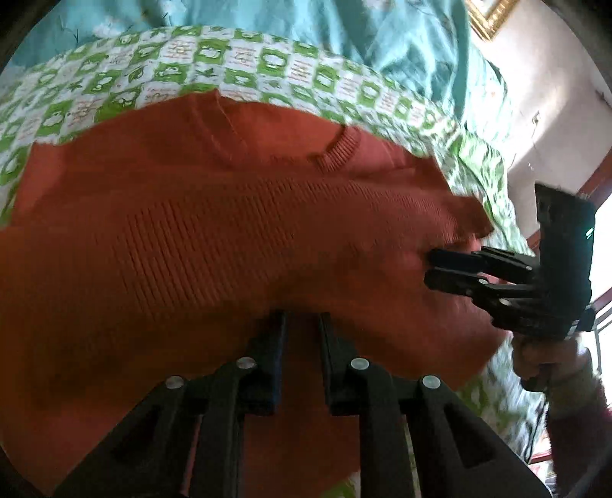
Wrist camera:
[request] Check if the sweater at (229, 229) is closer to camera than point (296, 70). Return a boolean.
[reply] true
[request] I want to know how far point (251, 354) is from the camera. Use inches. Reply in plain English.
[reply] It's roughly 3.3 in from the lens.
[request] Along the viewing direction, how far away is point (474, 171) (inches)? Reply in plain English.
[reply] 17.5 in from the camera.
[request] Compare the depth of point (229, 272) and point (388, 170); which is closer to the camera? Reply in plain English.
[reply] Pretty sure it's point (229, 272).
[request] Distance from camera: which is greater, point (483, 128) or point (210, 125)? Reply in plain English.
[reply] Point (483, 128), it's more distant.
